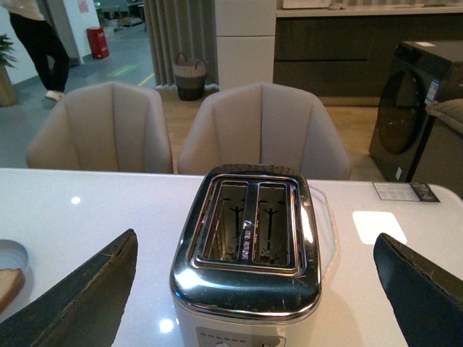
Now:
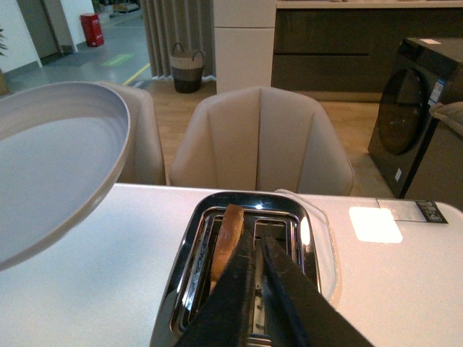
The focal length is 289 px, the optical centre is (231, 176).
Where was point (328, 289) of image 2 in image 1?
[328, 256]
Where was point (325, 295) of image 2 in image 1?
[325, 261]
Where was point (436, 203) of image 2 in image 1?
[429, 185]
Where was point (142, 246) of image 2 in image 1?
[154, 225]
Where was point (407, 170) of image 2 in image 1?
[407, 169]
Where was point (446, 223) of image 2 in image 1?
[439, 201]
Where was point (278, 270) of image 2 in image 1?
on the gripper
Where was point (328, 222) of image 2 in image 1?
[327, 201]
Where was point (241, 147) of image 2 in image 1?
[244, 139]
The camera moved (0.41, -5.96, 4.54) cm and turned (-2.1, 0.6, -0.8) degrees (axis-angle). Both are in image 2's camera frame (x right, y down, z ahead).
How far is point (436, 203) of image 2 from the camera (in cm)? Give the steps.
Same point in image 1: (429, 185)
Lens distortion: small
With the camera's turn undone = (429, 185) rotated by (2.1, -0.6, 0.8) degrees = (424, 177)
Disparity in y = 177 - 203 = -26 px
Pixels from centre = 177 - 176 = 1 px
Depth = (focal length * move down - pixels from centre * move ahead) / disparity = (289 * (-5.96) - 1 * 4.54) / (-26) = (-1722.44 - 4.54) / (-26) = -1726.98 / (-26) = 66.4 cm
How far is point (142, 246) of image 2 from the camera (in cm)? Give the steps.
Same point in image 1: (154, 225)
Lens distortion: small
With the camera's turn undone = (154, 225) rotated by (2.1, -0.6, 0.8) degrees = (151, 213)
Disparity in y = 213 - 246 = -33 px
Pixels from centre = 213 - 176 = 37 px
Depth = (focal length * move down - pixels from centre * move ahead) / disparity = (289 * (-5.96) - 37 * 4.54) / (-33) = (-1722.44 - 167.98) / (-33) = -1890.42 / (-33) = 57.3 cm
